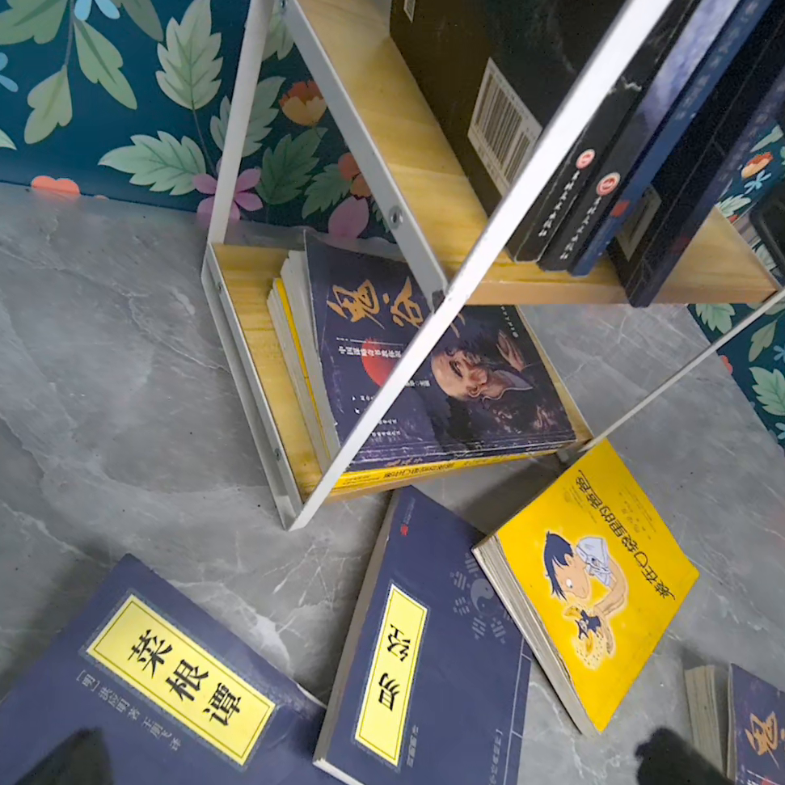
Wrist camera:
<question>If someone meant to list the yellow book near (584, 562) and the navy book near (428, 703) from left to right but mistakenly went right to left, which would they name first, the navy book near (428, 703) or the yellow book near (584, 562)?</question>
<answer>the yellow book</answer>
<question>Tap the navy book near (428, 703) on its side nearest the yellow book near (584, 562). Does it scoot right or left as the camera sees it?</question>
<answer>left</answer>
